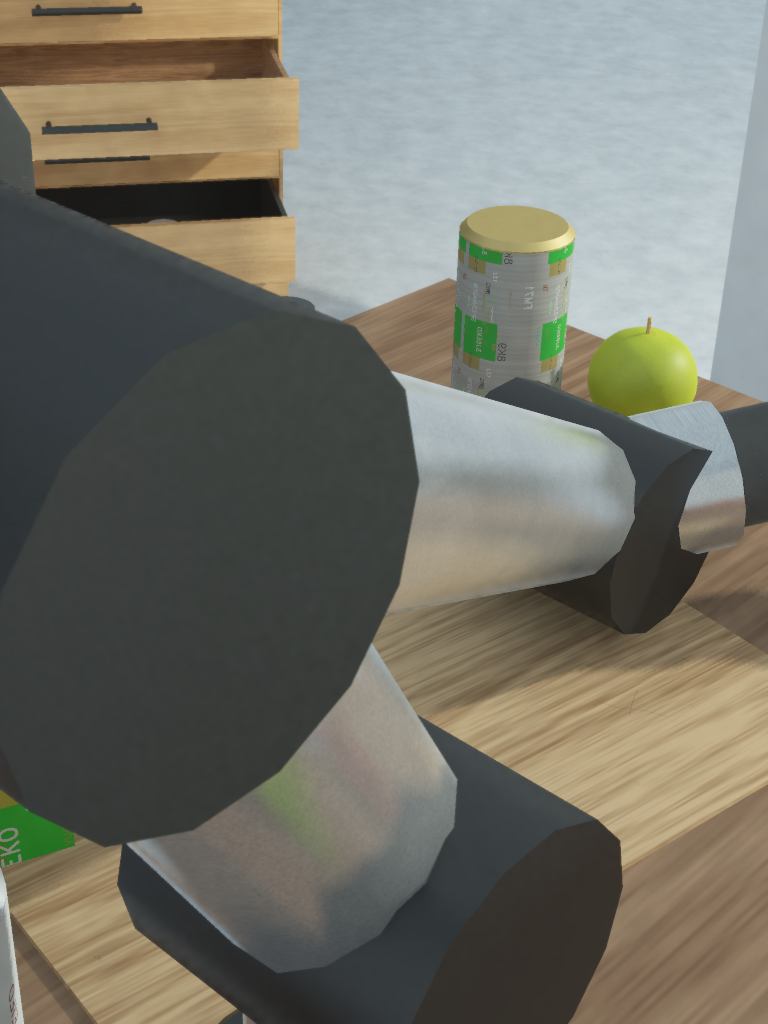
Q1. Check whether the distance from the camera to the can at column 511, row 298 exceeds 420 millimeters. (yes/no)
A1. yes

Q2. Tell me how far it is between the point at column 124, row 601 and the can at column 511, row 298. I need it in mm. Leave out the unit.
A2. 675

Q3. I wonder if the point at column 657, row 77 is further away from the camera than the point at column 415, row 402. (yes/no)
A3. yes

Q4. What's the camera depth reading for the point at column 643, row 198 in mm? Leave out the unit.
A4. 3205

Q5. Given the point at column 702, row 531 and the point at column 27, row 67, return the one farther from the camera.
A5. point at column 27, row 67

